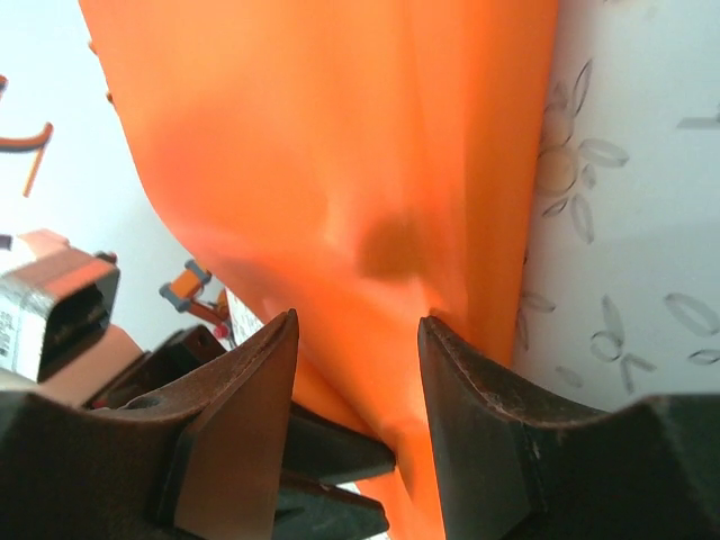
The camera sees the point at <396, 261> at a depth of 6 in.
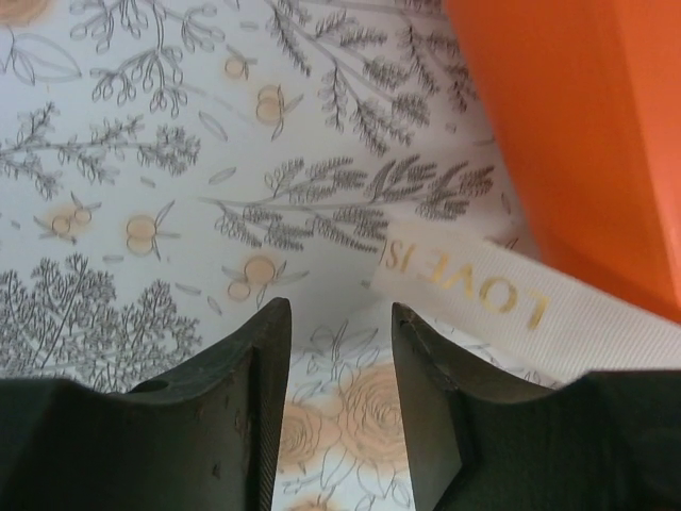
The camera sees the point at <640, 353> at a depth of 4 in.
